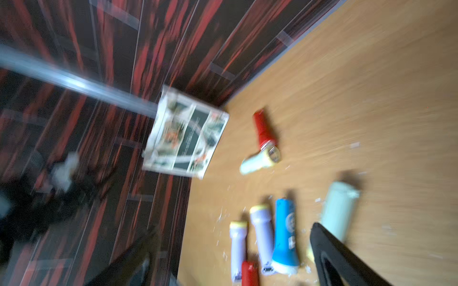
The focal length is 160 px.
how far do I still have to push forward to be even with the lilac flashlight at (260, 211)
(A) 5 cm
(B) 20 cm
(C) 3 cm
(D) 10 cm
(B) 20 cm
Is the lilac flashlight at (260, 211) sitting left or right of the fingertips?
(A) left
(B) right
(B) right
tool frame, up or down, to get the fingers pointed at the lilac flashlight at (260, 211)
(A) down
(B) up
(A) down
